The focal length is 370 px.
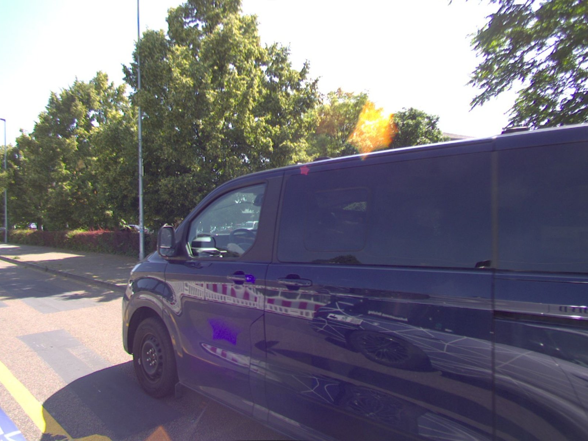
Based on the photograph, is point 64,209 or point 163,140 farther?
point 64,209

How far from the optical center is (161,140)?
11619 millimetres

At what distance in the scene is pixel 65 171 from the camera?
20854 millimetres

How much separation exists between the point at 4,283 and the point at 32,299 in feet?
10.4

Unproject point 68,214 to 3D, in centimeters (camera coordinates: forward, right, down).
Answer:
(2235, -1416, -36)

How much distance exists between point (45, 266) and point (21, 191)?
23613 mm

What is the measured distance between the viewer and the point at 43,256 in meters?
17.2

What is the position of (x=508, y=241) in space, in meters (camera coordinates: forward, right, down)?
(1.83, 1.03, 0.10)

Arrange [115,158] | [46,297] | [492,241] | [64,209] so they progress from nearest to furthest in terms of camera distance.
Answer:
[492,241]
[46,297]
[115,158]
[64,209]

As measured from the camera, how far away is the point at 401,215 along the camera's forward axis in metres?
1.85

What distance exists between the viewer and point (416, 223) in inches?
71.5

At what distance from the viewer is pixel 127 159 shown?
14.5 meters

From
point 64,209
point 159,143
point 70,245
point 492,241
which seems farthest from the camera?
point 64,209

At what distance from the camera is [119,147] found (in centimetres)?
1534

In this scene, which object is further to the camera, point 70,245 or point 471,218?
point 70,245

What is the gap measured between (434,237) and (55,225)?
1175 inches

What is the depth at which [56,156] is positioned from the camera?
22.0 meters

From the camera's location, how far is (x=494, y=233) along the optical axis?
1.64 meters

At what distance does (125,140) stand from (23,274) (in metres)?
6.74

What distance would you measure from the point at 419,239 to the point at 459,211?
0.69 feet

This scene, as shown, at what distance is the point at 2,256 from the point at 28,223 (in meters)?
15.8

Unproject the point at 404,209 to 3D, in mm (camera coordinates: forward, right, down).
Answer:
(1889, 557, -55)

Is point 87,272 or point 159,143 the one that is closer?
point 87,272
